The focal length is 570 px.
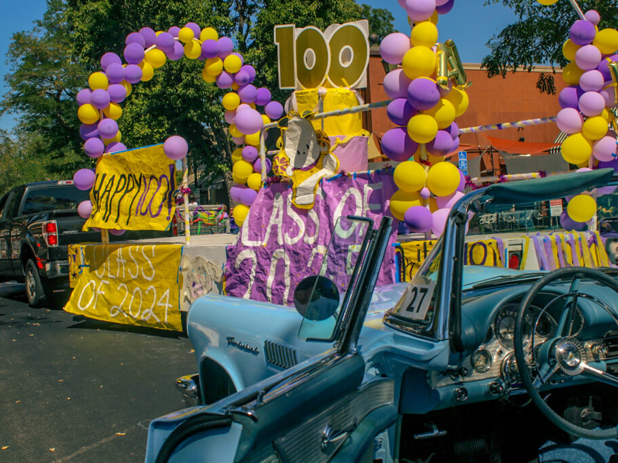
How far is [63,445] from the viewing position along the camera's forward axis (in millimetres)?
3928

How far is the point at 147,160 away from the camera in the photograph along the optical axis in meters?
7.97

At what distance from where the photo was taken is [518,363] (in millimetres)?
2285

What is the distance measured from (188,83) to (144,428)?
844 inches

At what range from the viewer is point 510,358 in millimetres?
2503

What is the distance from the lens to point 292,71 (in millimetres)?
9629

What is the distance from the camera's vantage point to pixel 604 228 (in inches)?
222

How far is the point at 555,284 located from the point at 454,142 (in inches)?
150

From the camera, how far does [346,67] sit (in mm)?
9075

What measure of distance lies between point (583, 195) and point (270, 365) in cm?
464

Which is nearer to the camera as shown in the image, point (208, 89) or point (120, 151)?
point (120, 151)

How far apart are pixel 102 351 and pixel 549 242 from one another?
17.1ft

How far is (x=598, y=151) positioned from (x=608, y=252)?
3.82 m

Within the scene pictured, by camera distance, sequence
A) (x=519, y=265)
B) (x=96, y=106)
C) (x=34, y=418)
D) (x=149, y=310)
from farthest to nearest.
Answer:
(x=96, y=106), (x=149, y=310), (x=519, y=265), (x=34, y=418)

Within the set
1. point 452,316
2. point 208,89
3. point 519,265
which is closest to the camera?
point 452,316

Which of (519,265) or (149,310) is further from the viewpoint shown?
(149,310)

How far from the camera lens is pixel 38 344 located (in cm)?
704

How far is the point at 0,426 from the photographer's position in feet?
14.2

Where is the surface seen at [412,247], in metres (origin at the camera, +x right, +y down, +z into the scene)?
(1.06, 0.17, 5.83)

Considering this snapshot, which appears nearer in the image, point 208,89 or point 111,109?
point 111,109

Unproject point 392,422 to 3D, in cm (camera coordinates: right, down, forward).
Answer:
(32, 73, 217)

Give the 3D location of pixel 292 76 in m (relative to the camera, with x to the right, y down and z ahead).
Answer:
(-0.29, -2.63, 9.68)

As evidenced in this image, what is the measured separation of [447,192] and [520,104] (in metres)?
24.4
